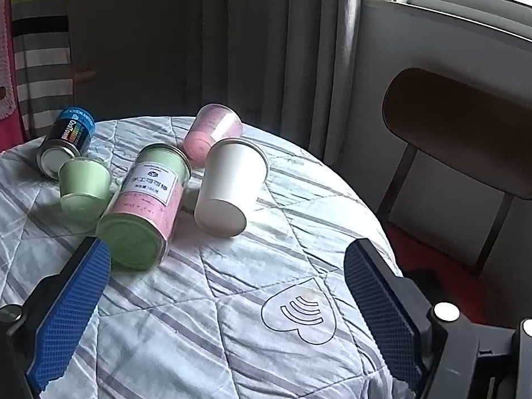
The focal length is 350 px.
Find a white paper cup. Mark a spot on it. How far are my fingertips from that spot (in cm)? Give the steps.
Where the fingertips would meet: pixel (228, 247), depth ≈ 12.9 cm
White paper cup: pixel (232, 185), depth ≈ 33.4 cm
Ahead = object depth − fingertip depth = 33.4 − 12.9 = 20.5 cm
Right of the fingertips ≈ 0.6 cm
Down from the fingertips ≈ -0.4 cm
Straight-line distance = √(ahead² + right² + down²) = √(20.5² + 0.6² + (-0.4)²) = 20.5 cm
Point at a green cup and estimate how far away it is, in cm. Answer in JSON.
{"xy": [82, 189], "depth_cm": 33.8}
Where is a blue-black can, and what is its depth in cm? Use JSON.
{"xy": [64, 138], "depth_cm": 41.0}
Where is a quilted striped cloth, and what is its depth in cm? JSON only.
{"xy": [203, 357], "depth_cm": 22.1}
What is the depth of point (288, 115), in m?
1.001
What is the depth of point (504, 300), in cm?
57.9
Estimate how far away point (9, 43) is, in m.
0.931
